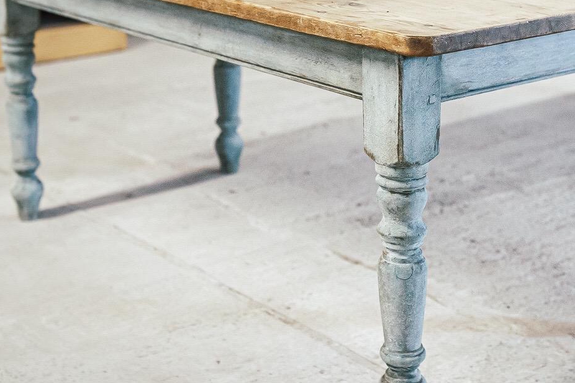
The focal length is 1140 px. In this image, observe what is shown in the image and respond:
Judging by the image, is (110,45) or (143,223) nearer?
(143,223)

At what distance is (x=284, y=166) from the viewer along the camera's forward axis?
12.1ft

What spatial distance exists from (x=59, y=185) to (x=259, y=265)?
94cm

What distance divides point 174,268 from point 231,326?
1.28 ft

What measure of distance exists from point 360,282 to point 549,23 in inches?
41.1

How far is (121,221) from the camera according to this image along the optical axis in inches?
128

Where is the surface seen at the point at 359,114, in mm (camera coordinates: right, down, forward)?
(271, -292, 4304)

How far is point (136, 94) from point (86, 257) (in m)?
1.73

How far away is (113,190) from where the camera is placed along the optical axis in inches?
138

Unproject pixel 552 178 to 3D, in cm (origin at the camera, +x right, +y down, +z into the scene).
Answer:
(81, -4, 345)

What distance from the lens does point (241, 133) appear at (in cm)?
407

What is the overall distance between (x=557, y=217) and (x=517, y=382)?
3.13ft

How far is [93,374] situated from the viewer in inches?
93.6

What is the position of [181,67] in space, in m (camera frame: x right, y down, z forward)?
(-0.47, -0.55, 5.11)

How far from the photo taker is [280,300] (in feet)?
8.84

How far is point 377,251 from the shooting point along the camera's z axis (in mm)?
2957

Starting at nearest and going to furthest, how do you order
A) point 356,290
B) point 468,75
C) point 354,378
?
point 468,75 → point 354,378 → point 356,290

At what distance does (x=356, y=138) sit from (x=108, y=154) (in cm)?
84

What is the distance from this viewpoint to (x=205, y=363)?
2.41m

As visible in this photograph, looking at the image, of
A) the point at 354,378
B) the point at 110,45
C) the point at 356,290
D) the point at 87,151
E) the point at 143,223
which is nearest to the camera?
the point at 354,378

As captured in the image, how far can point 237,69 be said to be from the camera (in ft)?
11.1

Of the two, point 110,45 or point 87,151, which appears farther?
point 110,45

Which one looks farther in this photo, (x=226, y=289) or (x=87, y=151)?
(x=87, y=151)
